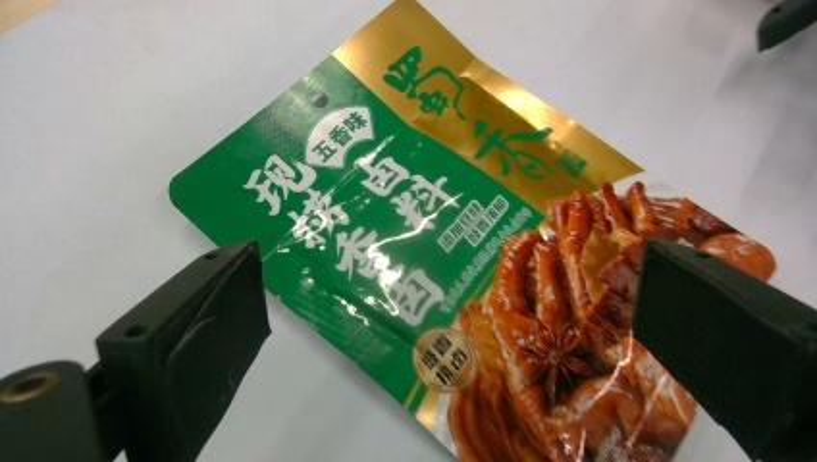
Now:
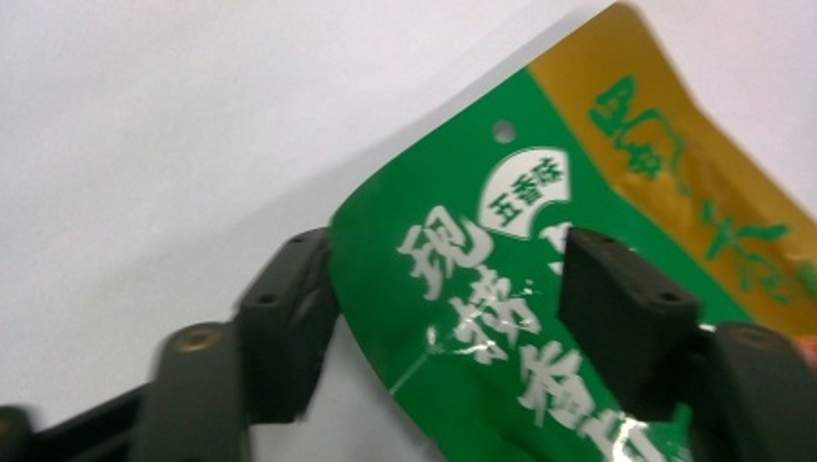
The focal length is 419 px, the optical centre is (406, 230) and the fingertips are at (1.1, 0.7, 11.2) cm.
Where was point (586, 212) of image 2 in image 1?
[387, 144]
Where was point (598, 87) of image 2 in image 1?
[390, 58]
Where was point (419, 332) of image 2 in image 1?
[267, 235]
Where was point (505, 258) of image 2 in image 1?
[327, 182]
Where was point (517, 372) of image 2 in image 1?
[334, 250]
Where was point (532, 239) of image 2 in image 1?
[346, 167]
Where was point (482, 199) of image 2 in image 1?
[307, 146]
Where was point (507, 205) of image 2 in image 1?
[326, 147]
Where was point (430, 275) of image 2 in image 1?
[271, 199]
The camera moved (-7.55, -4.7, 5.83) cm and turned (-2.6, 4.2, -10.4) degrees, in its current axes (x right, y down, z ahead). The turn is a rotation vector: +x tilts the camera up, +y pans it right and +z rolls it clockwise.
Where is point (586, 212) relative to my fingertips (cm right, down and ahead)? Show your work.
In image 1: (387, 144)
Lens distortion: small
Without the rotation = (387, 144) rotated by (2.6, -4.2, 10.4) degrees = (374, 119)
Shift in x = 374 − 586 = -212 px
Pixels from centre = 374 − 406 = -32 px
Depth = (focal length × move right − pixels from centre × move ahead) ÷ shift = (419 × (-7.55) − (-32) × 5.83) ÷ (-212) = (-3163.45 − (-186.56)) ÷ (-212) = -2976.89 ÷ (-212) = 14.0 cm
Right of the camera = (x − centre x) × depth ÷ focal length = (586 − 406) × 14.0 ÷ 419 = 6.0 cm
Down from the camera = (y − centre y) × depth ÷ focal length = (212 − 230) × 14.0 ÷ 419 = -0.6 cm
Offset = (right, down, depth) − fingertips = (6.0, -0.6, 14.0) − (1.1, 0.7, 11.2) = (4.9, -1.3, 2.8) cm
Would the fingertips close on that exact spot? no
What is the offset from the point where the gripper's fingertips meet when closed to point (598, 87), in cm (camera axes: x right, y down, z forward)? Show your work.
In image 1: (390, 58)
Lens distortion: small
Without the rotation = (390, 58) rotated by (2.6, -4.2, 10.4) degrees = (393, 32)
Shift in x = 393 − 598 = -205 px
Pixels from centre = 393 − 406 = -13 px
Depth = (focal length × move right − pixels from centre × move ahead) ÷ shift = (419 × (-7.55) − (-13) × 5.83) ÷ (-205) = (-3163.45 − (-75.79)) ÷ (-205) = -3087.66 ÷ (-205) = 15.1 cm
Right of the camera = (x − centre x) × depth ÷ focal length = (598 − 406) × 15.1 ÷ 419 = 6.9 cm
Down from the camera = (y − centre y) × depth ÷ focal length = (87 − 230) × 15.1 ÷ 419 = -5.2 cm
Offset = (right, down, depth) − fingertips = (6.9, -5.2, 15.1) − (1.1, 0.7, 11.2) = (5.8, -5.9, 3.9) cm
Would the fingertips close on that exact spot? no
